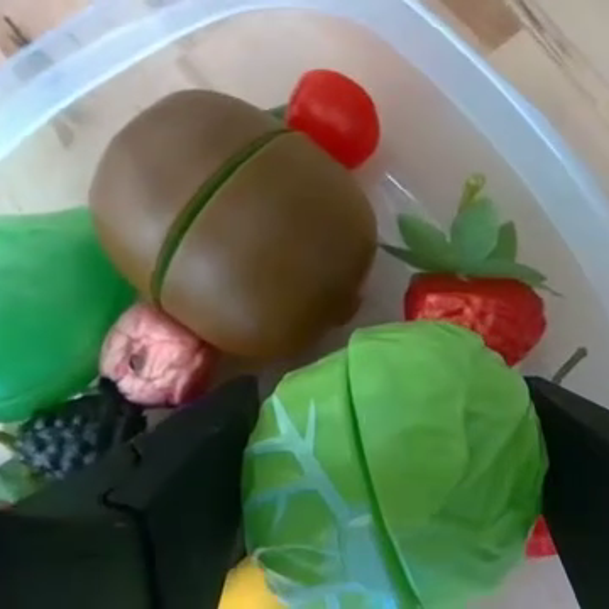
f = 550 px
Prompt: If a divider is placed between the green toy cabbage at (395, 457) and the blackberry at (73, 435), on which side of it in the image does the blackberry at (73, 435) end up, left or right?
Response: left

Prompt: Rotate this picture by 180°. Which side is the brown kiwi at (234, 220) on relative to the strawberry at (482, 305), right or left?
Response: right

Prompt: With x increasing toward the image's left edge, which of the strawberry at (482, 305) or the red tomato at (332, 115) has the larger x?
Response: the red tomato

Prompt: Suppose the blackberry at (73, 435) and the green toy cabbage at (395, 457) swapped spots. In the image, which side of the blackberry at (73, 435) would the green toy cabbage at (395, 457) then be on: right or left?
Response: left

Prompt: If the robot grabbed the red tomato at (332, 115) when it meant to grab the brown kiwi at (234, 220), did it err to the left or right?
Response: right

